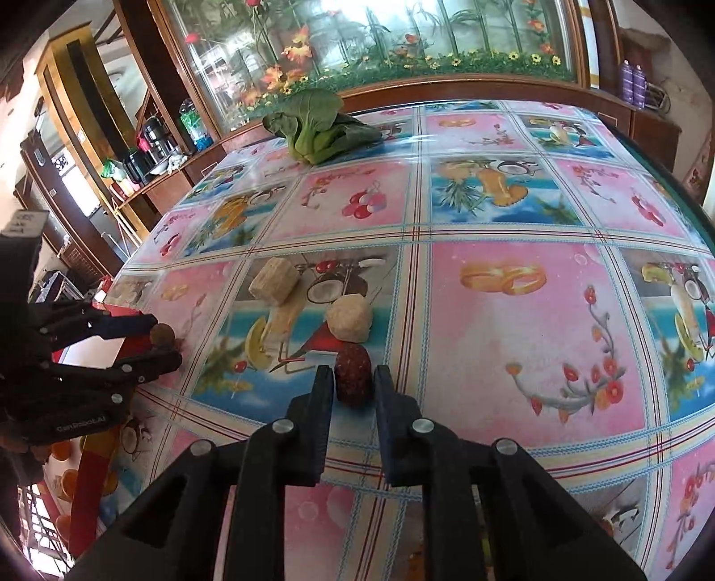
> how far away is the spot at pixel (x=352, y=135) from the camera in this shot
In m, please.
0.291
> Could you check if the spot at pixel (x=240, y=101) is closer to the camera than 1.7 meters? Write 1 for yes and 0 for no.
1
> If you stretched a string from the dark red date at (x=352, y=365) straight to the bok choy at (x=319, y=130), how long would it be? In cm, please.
30.2
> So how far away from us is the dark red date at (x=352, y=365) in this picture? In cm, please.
11.9
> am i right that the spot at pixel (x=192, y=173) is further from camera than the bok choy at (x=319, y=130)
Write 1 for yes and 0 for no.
1
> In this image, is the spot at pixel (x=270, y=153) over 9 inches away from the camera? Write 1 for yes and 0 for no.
1
